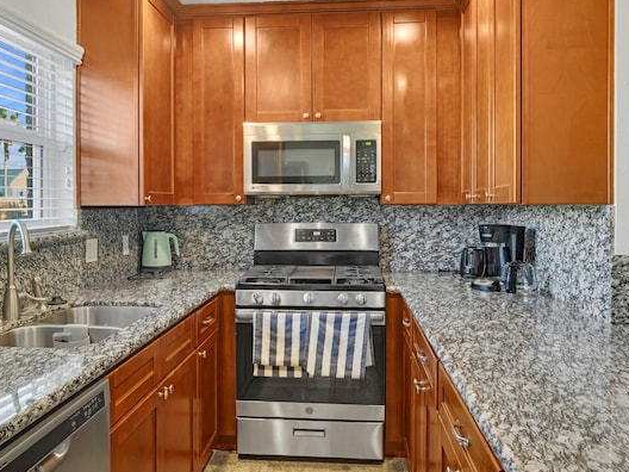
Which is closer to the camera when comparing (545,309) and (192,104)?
(545,309)

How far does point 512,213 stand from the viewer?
273 cm

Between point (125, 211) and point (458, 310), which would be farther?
point (125, 211)

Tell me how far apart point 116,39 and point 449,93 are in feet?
5.81

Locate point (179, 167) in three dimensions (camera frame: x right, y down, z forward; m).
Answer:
(-0.78, -0.39, 2.85)

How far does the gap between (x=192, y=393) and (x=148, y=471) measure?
0.51 m

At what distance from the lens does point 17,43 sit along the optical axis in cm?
201

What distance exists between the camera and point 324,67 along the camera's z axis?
2812 mm

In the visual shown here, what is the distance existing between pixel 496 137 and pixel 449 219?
3.54 feet

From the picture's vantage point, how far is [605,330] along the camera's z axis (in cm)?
163

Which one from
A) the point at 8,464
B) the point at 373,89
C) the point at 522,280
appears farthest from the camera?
the point at 373,89

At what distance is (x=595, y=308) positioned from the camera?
5.88 feet

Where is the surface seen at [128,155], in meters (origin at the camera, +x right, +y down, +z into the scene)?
(-0.91, -0.39, 2.41)

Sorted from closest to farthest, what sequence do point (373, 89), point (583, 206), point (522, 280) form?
point (583, 206) < point (522, 280) < point (373, 89)

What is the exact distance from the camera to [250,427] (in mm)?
2559

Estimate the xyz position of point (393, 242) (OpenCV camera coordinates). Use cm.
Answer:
(49, 4, 312)

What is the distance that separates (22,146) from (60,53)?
0.47 m

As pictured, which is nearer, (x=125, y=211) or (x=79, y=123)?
(x=79, y=123)

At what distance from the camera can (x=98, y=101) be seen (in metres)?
2.41

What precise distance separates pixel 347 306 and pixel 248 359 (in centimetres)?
57

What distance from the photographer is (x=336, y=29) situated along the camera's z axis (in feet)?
9.21

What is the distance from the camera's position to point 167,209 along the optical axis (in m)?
3.17

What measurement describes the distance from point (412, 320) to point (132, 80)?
1.74m
